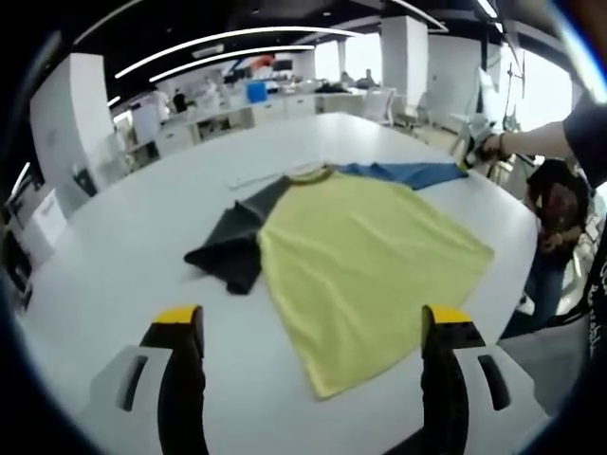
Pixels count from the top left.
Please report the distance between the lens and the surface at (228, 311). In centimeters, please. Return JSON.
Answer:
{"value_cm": 23.3}
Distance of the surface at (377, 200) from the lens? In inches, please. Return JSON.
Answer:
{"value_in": 15.4}
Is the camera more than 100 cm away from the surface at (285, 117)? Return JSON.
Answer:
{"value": true}
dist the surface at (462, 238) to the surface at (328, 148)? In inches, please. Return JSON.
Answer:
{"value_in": 19.0}
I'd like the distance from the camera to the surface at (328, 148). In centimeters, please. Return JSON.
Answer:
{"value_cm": 62.6}
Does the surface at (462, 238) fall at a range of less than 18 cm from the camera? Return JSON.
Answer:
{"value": false}
